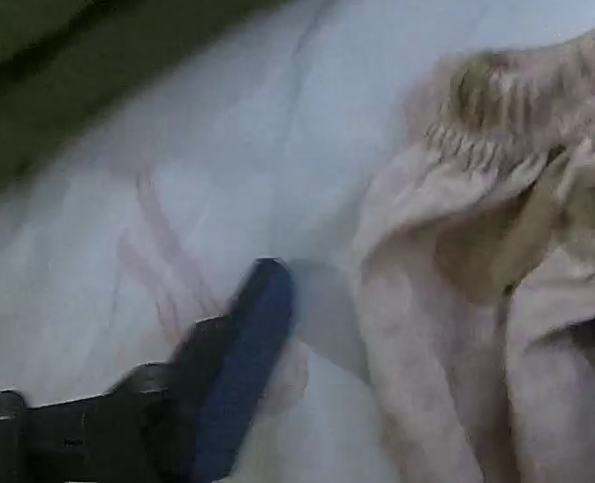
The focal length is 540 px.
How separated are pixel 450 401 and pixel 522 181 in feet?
0.146

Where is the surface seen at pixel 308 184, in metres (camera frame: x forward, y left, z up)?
(0.108, -0.002, 0.011)

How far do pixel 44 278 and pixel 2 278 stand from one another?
14 mm

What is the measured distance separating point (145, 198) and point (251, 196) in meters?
0.024

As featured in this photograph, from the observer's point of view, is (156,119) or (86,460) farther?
(156,119)

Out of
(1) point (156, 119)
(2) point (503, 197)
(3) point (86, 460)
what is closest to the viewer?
(3) point (86, 460)

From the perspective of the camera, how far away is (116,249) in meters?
0.116

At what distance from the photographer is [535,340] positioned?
93 mm

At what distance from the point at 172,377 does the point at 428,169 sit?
0.194 ft

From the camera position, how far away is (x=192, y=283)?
113 mm

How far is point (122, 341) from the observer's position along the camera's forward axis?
0.117 metres

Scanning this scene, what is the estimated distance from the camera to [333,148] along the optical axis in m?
0.107

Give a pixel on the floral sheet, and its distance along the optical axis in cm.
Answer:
(278, 61), 10.9 cm

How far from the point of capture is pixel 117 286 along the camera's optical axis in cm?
11.7

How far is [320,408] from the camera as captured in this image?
11.1cm

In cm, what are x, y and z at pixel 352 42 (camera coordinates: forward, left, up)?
(10.5, -1.0, 4.0)

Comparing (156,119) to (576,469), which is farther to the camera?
(156,119)

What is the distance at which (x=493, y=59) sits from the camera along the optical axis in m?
0.094
